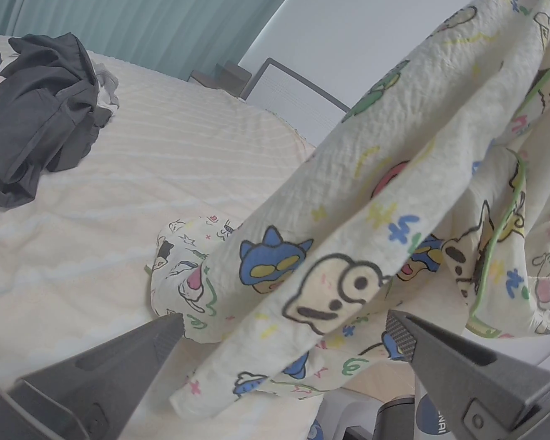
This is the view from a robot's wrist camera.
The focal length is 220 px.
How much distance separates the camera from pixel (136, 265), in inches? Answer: 9.2 inches
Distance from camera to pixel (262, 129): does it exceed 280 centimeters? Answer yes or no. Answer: no
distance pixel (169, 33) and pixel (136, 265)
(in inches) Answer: 64.8 inches
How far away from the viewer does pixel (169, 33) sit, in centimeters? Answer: 107.7 centimeters
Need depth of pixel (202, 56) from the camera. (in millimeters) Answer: 1459 millimeters
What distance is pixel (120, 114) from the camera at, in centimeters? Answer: 45.1 centimeters
